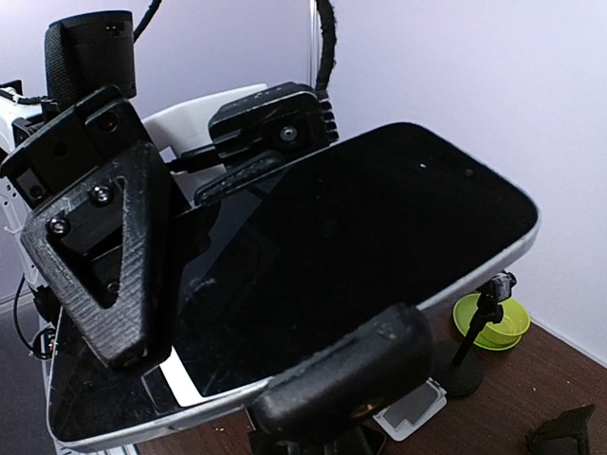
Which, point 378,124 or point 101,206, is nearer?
point 101,206

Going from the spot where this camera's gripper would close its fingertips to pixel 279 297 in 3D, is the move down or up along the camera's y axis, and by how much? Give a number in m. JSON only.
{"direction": "up", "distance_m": 0.038}

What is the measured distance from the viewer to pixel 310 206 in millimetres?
91

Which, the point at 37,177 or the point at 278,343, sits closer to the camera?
the point at 278,343

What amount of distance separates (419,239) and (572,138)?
591 millimetres

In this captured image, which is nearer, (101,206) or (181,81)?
(101,206)

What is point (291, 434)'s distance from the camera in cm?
4.9

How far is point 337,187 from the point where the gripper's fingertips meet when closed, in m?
0.07

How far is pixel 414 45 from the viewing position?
61.8cm

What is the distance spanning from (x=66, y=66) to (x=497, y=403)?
0.64 metres

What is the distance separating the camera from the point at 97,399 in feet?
0.20

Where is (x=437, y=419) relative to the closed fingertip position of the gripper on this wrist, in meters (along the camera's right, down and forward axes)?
(0.191, 0.234, 0.299)

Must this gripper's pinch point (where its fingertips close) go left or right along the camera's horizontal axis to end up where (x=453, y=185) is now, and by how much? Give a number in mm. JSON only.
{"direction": "right", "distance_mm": 38}

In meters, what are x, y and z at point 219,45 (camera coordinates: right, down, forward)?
(-0.209, -0.424, 0.661)

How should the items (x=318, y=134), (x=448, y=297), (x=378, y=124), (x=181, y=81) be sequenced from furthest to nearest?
1. (x=378, y=124)
2. (x=181, y=81)
3. (x=318, y=134)
4. (x=448, y=297)

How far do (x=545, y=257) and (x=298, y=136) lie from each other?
24.60 inches

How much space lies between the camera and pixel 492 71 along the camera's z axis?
509mm

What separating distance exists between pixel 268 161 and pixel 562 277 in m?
0.66

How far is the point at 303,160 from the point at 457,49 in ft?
2.09

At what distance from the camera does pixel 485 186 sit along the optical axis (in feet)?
0.26

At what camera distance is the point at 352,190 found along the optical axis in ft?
0.30

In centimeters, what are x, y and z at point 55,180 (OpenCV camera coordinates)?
(-10.2, -1.8, 10.1)

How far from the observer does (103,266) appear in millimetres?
98

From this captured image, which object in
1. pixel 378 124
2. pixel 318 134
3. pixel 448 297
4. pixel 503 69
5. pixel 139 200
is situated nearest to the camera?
pixel 448 297

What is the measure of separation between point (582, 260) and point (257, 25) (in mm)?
899

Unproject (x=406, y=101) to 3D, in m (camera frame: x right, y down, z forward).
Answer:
(0.229, -0.287, 0.688)

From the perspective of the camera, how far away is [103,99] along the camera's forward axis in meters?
0.11
